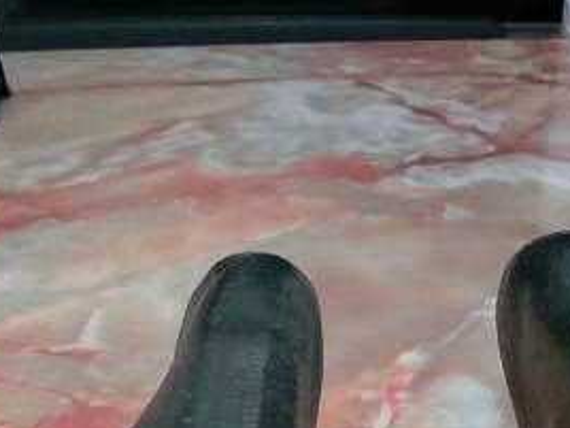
**For this image, determine the depth of the point at (205,297). Report lengths in m. Just the number.**
0.099

**Which of these is closer to the viewer: the point at (503,116) or the point at (37,175)?**
point at (37,175)

**I want to know how far the point at (273,184) is from the camera. Report lengths in m. Just the number.**
0.510

**If you measured from the camera, would the point at (28,156) or the point at (198,201) be closer?**
point at (198,201)

**The point at (41,86) is how far from the camera in m? Just the number.**
0.734

**Can you estimate how far the point at (37,175) is from the point at (41,86) in m? Just the number.**
0.221

**How far would I have to move to get from the point at (198,201) to the point at (503,116) in a straight line in m? Just the number.**
0.253

